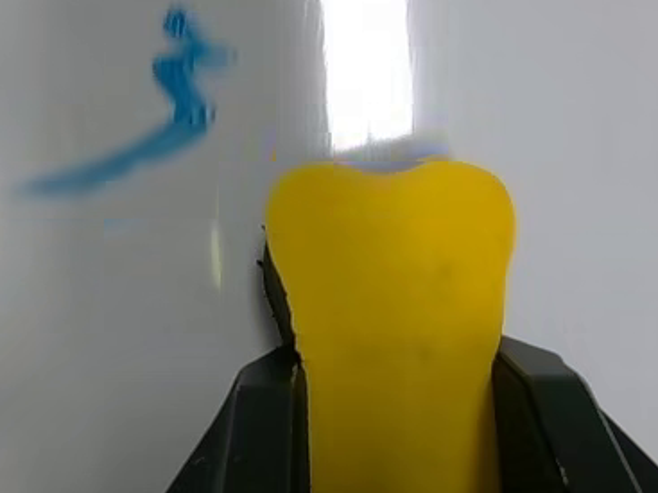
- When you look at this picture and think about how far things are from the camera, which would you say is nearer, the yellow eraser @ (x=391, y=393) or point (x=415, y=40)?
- the yellow eraser @ (x=391, y=393)
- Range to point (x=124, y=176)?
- 10.6 centimeters
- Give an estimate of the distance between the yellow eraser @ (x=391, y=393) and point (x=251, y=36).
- 5.8 centimeters
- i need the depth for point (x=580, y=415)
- 7.4 centimeters
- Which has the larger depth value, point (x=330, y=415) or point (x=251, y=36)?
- point (x=251, y=36)
